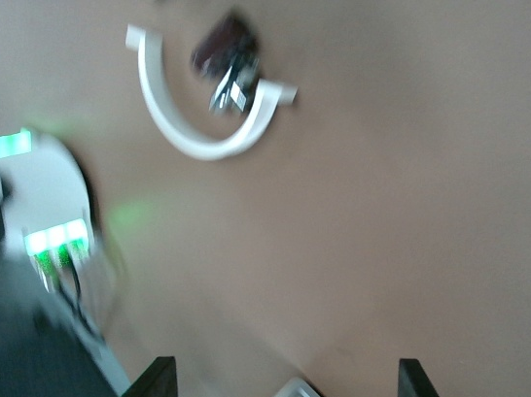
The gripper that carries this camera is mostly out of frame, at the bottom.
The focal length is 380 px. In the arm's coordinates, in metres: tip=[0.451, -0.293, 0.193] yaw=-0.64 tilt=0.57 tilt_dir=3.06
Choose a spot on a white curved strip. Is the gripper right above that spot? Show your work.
White curved strip: at (184, 136)
Going straight down, the gripper lands at: (408, 233)
Gap right in the picture ≈ -0.239 m
Gap up in the picture ≈ 0.074 m
Picture right, in the arm's axes = (cos(yaw), sin(yaw)) = (cos(-0.64), sin(-0.64)) = (0.802, -0.597)
Picture up, in the arm's axes = (-sin(yaw), cos(yaw)) = (0.597, 0.802)
Move = gap right * picture right + gap up * picture up = -0.239 * (0.802, -0.597) + 0.074 * (0.597, 0.802) = (-0.148, 0.202) m
Target = tip + move = (0.451, -0.293) + (-0.148, 0.202) = (0.303, -0.091) m
Distance to move = sqrt((-0.148)^2 + 0.202^2) = 0.250 m
Lined up (within 0.02 m)? 0.250 >= 0.02, so no
